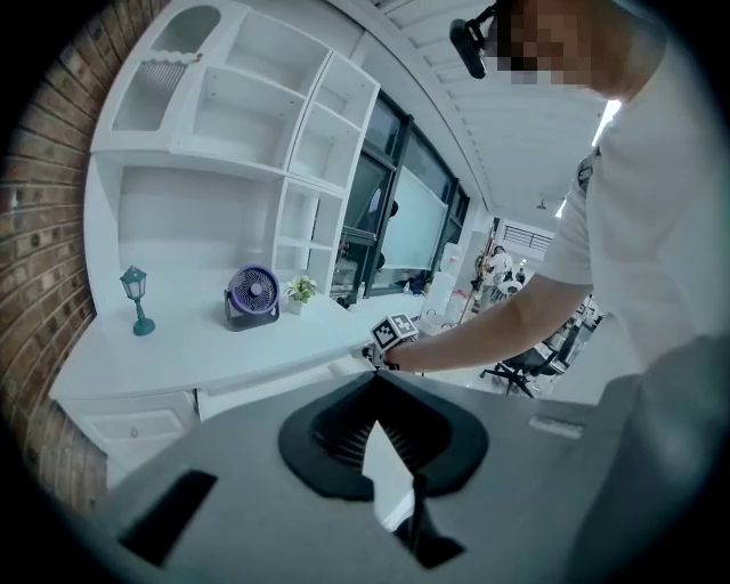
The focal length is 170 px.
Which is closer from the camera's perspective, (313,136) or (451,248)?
(313,136)

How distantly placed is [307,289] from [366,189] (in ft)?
4.529

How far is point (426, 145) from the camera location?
6.119 ft

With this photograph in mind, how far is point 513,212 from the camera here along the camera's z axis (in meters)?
3.416

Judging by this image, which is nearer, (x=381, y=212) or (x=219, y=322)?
(x=219, y=322)

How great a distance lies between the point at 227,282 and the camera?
0.704 m

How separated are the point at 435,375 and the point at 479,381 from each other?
590 millimetres

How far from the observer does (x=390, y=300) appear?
2.280 m

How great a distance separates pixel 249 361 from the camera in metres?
0.375

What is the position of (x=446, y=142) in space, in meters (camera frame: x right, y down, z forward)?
(1.061, -1.995, 1.762)

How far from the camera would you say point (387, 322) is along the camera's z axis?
15.24 inches

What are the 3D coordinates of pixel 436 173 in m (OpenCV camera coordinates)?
(1.061, -1.799, 2.256)

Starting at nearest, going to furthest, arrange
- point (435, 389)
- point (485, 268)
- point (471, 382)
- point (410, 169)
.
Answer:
1. point (435, 389)
2. point (471, 382)
3. point (410, 169)
4. point (485, 268)

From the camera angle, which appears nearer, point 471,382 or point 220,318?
point 220,318

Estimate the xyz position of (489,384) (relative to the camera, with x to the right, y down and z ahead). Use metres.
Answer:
(1.370, 1.062, 1.545)

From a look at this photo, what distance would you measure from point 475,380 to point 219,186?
2.592 m

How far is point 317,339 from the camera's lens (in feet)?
1.794

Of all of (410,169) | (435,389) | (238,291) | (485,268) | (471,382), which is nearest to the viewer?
(435,389)

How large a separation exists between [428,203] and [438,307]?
160.3 cm

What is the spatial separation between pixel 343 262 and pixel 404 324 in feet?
4.702

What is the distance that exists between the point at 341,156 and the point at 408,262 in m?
1.994

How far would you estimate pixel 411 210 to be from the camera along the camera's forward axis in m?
2.144

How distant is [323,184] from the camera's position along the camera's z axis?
639 millimetres
